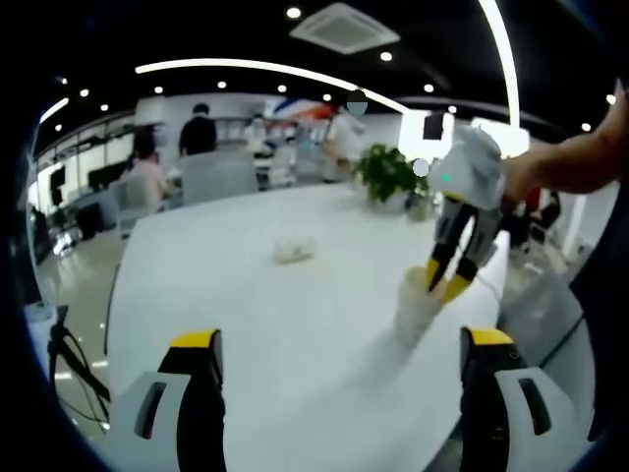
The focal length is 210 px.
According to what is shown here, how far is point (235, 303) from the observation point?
13.67 inches

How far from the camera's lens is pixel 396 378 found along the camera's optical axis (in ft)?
0.79

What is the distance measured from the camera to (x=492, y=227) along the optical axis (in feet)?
0.60

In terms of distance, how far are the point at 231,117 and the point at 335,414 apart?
5446 millimetres

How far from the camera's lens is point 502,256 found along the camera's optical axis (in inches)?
24.24

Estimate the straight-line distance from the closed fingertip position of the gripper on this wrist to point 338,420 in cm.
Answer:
17.1

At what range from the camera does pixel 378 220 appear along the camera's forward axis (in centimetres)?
82.4

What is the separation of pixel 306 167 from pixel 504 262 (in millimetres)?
2749

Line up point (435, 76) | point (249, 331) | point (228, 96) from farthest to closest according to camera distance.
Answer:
point (228, 96) > point (435, 76) > point (249, 331)

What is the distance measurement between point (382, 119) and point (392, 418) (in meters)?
7.03

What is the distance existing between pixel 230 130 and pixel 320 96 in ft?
9.41

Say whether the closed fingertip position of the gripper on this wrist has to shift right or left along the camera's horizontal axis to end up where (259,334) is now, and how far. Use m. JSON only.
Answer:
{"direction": "left", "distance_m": 0.117}

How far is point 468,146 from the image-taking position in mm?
142

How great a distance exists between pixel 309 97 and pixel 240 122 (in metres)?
2.16

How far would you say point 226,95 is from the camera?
3561 millimetres

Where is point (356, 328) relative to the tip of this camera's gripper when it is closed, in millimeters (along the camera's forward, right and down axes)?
(202, 37, 94)

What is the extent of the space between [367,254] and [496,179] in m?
0.44

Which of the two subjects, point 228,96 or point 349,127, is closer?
point 349,127

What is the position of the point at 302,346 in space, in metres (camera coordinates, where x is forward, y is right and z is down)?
(0.285, -0.050, 0.157)

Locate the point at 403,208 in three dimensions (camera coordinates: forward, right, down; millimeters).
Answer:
(950, 321, -155)

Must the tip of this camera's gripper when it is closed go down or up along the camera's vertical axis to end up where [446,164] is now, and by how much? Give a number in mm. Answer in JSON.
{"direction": "up", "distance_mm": 122}

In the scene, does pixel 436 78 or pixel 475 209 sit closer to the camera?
pixel 475 209

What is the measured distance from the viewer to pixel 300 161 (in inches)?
114.58

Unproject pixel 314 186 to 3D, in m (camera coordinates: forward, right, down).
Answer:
(1.362, -0.137, -0.369)

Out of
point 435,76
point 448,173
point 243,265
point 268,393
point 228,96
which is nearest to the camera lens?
point 448,173

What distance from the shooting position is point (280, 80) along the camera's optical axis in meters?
4.13
